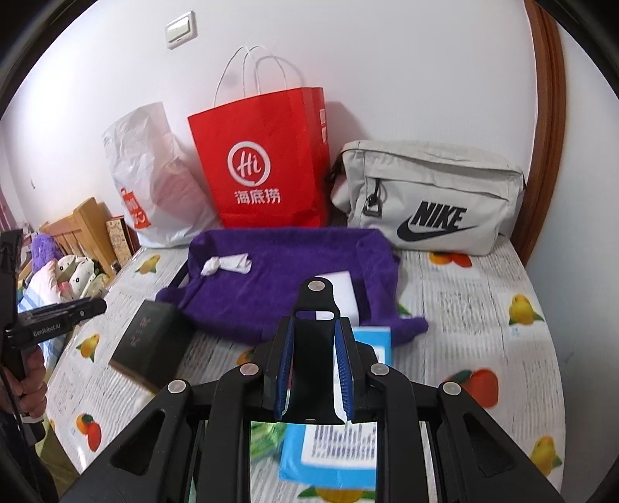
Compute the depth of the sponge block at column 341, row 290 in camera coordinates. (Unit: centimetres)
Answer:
Around 29.9 cm.
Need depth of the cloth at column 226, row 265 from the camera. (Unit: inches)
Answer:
Looks like 15.7 in.
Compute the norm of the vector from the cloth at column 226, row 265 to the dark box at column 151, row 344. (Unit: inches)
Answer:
About 7.9 in.
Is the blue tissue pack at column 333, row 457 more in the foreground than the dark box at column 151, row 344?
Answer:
Yes.
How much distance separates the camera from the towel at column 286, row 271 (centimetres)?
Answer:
Its depth is about 38.6 cm.
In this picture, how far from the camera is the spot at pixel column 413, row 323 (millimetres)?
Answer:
250 mm.
